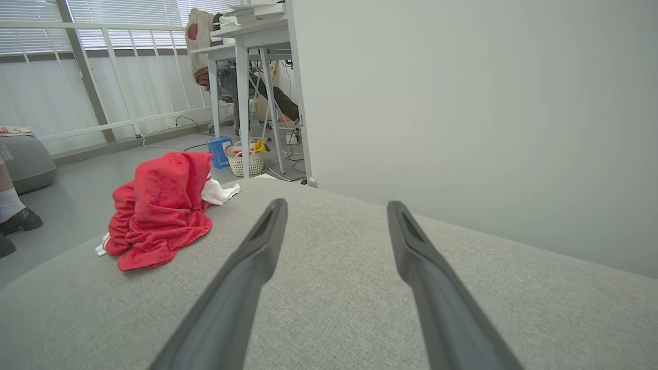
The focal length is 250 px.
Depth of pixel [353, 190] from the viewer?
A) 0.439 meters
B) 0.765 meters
B)
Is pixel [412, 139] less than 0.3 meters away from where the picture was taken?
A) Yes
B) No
B)
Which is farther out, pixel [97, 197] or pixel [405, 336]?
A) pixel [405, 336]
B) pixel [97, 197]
B)
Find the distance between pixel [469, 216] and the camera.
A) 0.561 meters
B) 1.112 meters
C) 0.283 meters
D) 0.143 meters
A)
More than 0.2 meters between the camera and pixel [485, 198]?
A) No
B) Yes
B)
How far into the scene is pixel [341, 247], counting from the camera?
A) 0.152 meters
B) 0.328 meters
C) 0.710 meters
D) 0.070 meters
B)
